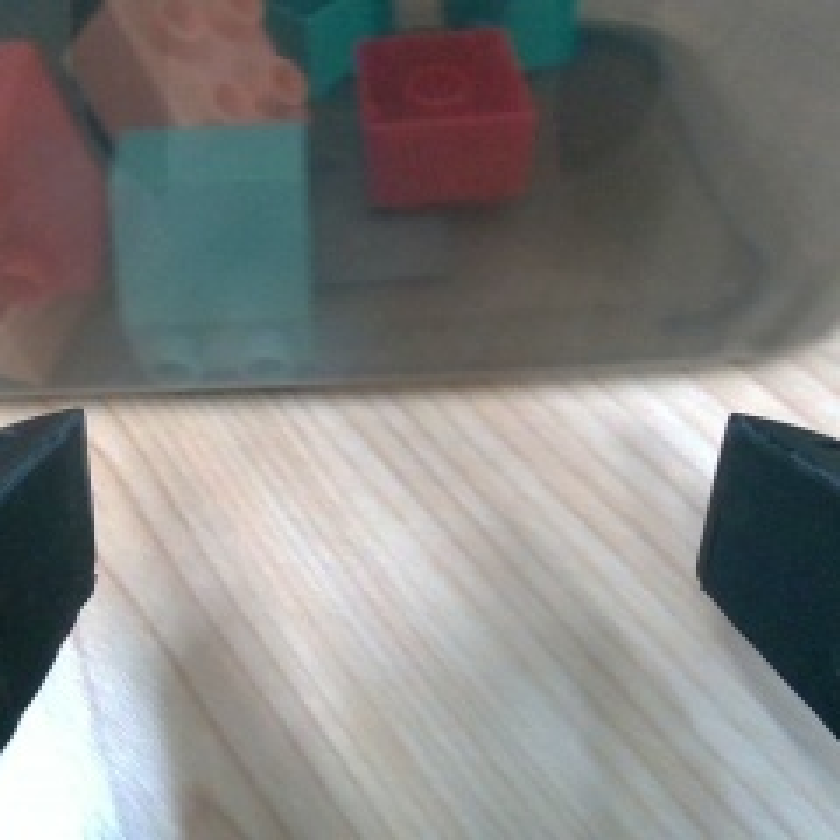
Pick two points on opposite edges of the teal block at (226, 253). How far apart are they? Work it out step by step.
True size ≈ 2.8 cm
Edges: (117, 259), (309, 249)
Size in pixels = √((309 - 117)² + (259 - 249)²) = 192 px
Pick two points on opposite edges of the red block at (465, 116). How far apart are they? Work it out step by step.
True size ≈ 2.0 cm
Edges: (365, 124), (532, 111)
Size in pixels = √((532 - 365)² + (124 - 111)²) = 168 px
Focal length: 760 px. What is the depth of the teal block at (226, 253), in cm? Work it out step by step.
Depth = focal length × true size / size in pixels = 760 × 2.8 / 192 = 11.1 cm
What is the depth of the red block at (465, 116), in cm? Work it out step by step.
Depth = focal length × true size / size in pixels = 760 × 2.0 / 168 = 9.0 cm
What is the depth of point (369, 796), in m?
0.10
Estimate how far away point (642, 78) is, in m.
0.09
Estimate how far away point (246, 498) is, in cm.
13.0
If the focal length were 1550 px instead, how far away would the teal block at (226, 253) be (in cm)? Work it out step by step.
Depth = focal length × true size / size in pixels = 1550 × 2.8 / 192 = 22.6 cm
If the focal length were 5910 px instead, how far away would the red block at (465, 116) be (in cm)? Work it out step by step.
Depth = focal length × true size / size in pixels = 5910 × 2.0 / 168 = 70.4 cm
